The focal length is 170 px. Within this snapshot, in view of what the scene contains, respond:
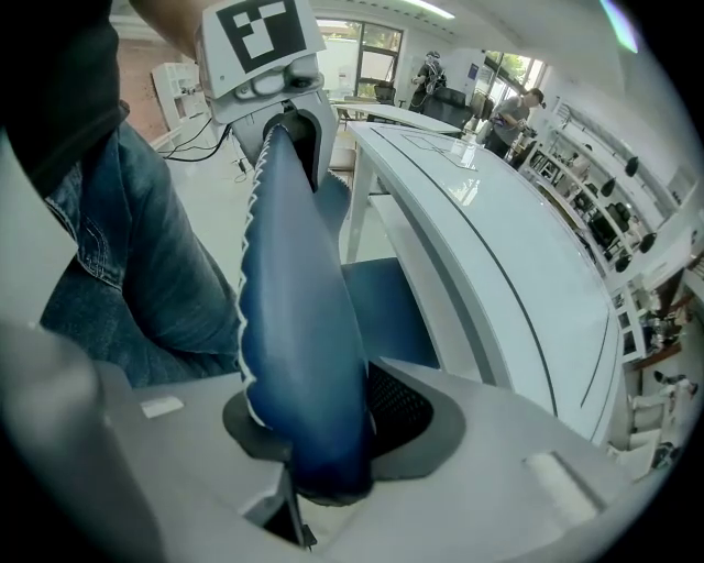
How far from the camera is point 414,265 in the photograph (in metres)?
0.374

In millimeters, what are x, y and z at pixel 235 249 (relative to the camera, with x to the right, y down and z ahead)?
(-829, -192, 1063)

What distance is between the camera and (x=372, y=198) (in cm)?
49.9

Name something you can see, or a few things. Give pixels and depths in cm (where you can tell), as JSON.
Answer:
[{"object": "seat", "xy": [378, 308]}, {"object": "table", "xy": [496, 242], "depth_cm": 14.5}, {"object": "backrest", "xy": [296, 320]}]

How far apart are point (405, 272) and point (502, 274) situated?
9.90 inches

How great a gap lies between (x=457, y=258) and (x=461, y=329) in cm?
25.7

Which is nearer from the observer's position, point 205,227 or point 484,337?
point 484,337

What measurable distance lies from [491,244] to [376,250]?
997mm

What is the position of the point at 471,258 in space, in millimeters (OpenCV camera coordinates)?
(108, -15, 128)

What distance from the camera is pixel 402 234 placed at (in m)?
0.422

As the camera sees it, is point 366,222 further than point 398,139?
Yes

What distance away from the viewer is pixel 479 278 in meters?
0.118

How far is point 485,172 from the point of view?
0.266m

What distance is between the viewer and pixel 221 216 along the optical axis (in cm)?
123.6

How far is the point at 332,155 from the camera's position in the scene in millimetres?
1002

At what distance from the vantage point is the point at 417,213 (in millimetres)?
171

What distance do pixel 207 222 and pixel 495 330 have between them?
1850 millimetres

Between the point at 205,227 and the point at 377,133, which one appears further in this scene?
the point at 205,227
